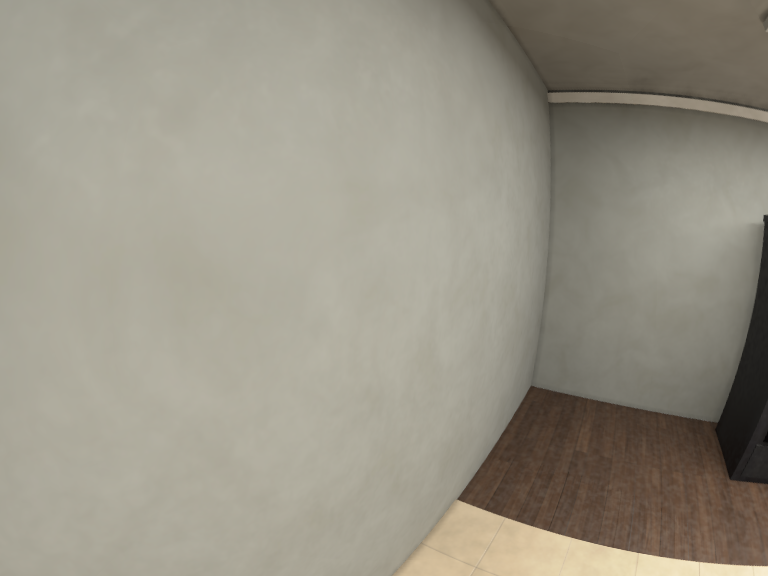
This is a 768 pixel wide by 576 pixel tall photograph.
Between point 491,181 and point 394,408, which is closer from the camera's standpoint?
point 394,408

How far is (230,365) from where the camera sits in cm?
59.5

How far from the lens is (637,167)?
2363mm

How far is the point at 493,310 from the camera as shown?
71.19 inches

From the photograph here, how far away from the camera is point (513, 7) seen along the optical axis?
141.4cm

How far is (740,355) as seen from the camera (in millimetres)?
1950

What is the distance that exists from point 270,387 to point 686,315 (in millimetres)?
3381

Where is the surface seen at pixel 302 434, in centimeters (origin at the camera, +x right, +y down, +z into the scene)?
(-19.6, 35.3, 77.0)

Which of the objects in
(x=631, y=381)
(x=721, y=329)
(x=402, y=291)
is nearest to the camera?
(x=402, y=291)

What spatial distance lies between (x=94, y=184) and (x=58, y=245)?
3.95 inches

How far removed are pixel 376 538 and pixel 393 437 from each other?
0.504 metres

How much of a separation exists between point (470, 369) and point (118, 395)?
1510 mm

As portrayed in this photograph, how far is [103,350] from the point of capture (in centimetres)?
39.7

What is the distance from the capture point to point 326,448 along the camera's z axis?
847mm

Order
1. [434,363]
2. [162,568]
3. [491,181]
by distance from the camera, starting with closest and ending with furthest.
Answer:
[162,568]
[434,363]
[491,181]

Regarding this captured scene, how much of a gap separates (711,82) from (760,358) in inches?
85.57

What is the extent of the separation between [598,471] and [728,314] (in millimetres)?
1877

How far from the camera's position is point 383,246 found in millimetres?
931

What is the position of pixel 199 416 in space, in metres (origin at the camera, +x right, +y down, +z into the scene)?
(-0.338, 0.236, 0.545)

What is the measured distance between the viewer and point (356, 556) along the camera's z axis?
1055 millimetres

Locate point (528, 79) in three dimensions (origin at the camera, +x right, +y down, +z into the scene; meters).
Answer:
(1.055, -1.522, 2.067)

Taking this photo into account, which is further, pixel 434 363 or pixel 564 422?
pixel 564 422

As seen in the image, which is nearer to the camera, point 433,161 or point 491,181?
point 433,161
